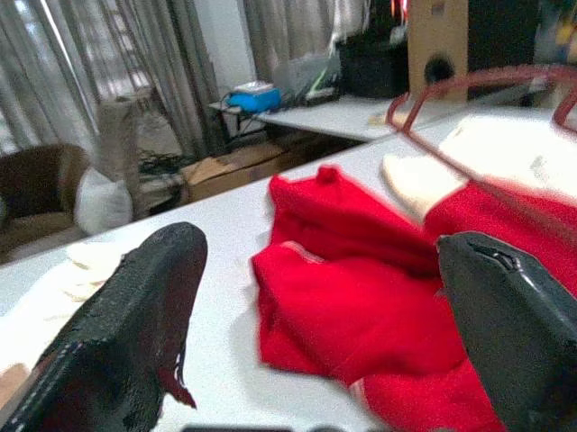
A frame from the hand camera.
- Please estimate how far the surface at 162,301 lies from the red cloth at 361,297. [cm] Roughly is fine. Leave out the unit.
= 24
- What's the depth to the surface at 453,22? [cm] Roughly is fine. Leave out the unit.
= 94
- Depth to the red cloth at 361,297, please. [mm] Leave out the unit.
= 295
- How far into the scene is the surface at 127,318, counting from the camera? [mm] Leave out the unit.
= 62
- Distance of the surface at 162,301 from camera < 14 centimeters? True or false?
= true
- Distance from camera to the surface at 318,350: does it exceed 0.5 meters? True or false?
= false
